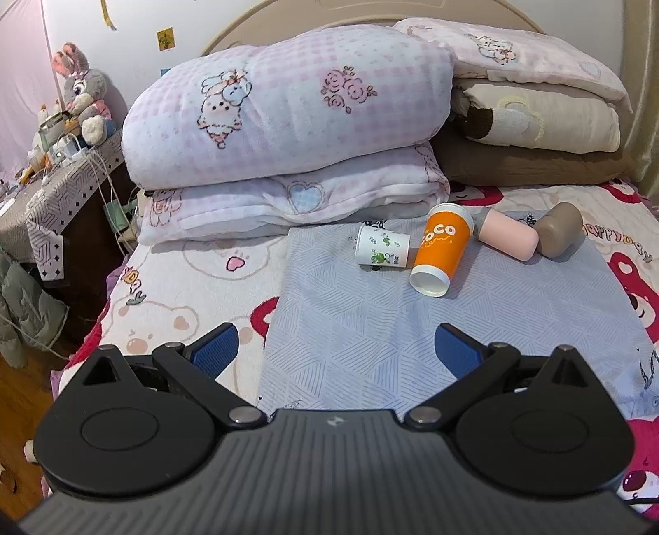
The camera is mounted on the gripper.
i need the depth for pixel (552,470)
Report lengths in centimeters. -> 3.5 cm
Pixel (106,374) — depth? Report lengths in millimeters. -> 74 mm
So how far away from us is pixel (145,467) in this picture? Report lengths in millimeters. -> 39 mm
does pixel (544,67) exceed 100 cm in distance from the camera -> No
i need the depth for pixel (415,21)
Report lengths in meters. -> 0.623 m
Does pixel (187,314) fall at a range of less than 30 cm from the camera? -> No
